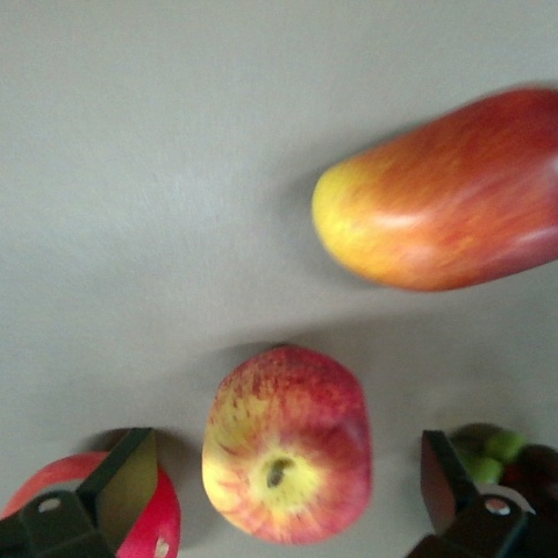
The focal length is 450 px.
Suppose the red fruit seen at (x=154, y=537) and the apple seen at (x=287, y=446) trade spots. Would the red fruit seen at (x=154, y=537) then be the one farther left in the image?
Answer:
no
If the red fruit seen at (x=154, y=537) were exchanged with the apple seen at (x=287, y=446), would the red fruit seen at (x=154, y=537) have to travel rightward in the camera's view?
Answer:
yes
